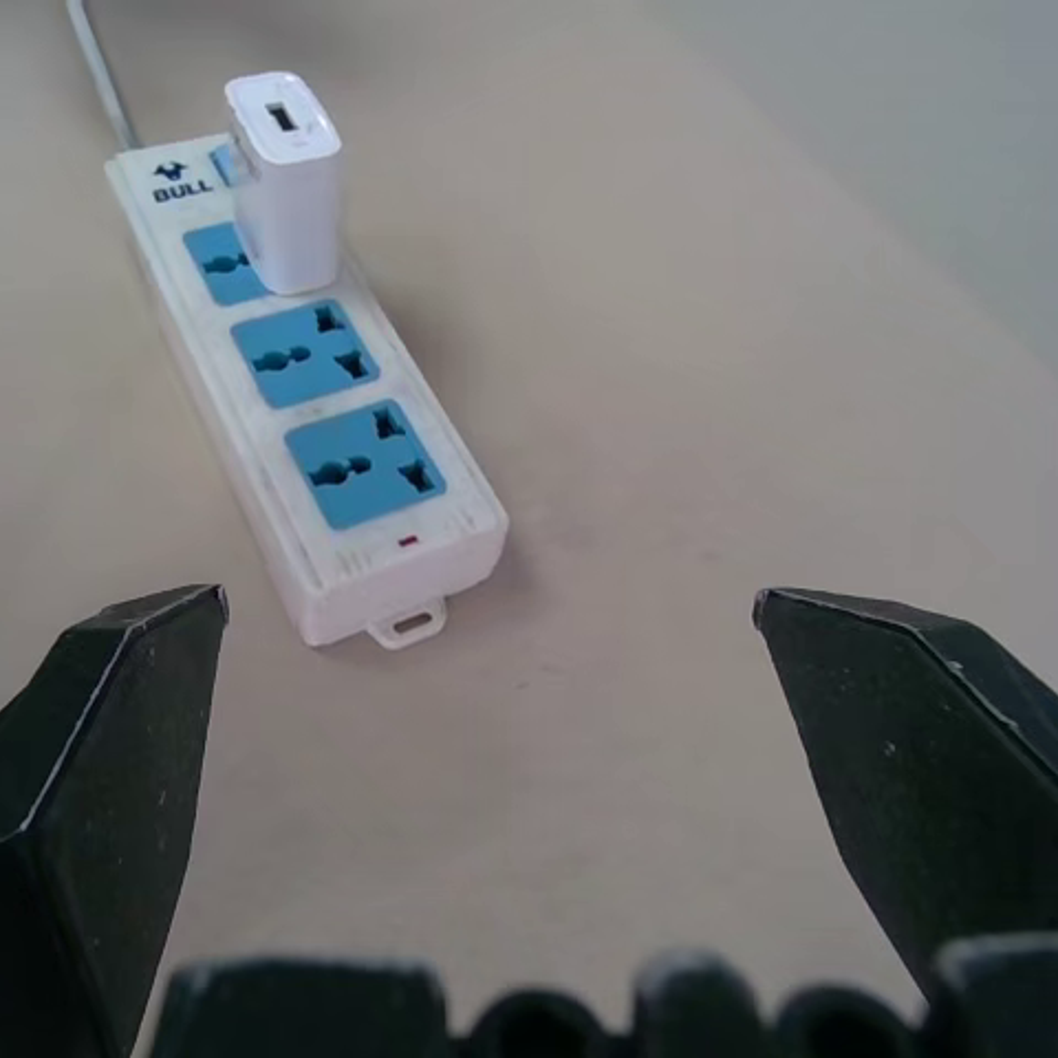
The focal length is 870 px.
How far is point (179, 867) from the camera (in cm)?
8.3
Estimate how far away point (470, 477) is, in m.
0.23
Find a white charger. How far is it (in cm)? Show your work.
Location: (285, 179)
Edge pixels: (279, 74), (296, 294)
Span in the image = √((296 - 279)² + (294 - 74)²) = 221 px
Actual span ≈ 5.7 cm
Depth = focal length × actual span / span in the image = 870 × 5.7 / 221 = 22.4 cm
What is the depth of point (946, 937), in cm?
7.0
